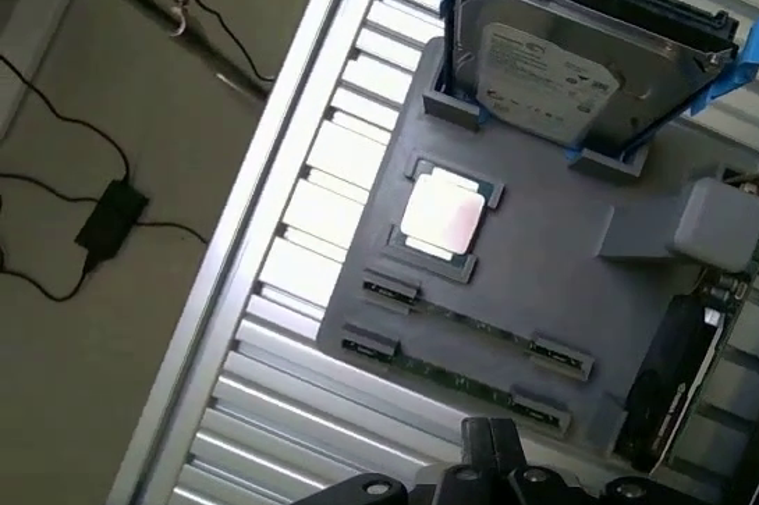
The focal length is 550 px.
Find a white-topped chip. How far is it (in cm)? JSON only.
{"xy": [443, 210], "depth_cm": 32.2}
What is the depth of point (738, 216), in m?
0.196
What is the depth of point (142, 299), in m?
1.241
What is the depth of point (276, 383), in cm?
35.1
